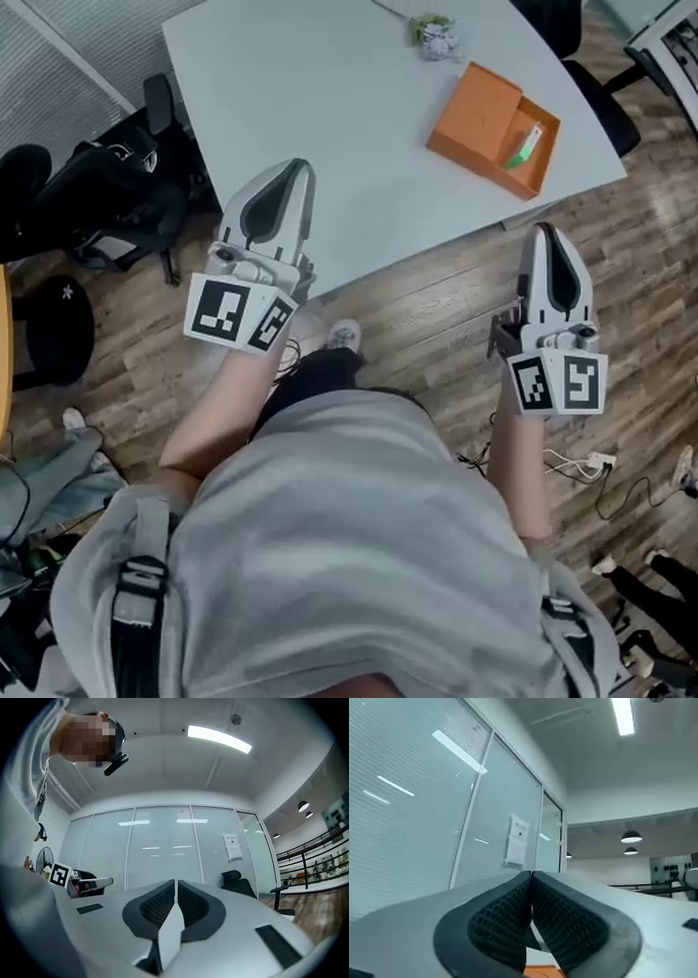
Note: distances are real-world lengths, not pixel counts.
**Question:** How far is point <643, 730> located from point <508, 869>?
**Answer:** About 344 centimeters apart.

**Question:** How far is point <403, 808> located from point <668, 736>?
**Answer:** About 440 centimeters apart.

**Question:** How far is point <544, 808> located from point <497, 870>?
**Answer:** About 143 centimeters apart.

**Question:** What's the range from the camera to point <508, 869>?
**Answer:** It's 177 centimeters away.

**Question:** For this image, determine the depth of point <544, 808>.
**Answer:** I'd say 267 centimeters.

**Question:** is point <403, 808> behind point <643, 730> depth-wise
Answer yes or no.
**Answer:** no

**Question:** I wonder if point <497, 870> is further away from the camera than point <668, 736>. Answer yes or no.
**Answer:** no

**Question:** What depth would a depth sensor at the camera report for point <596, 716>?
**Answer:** It's 231 centimeters away.

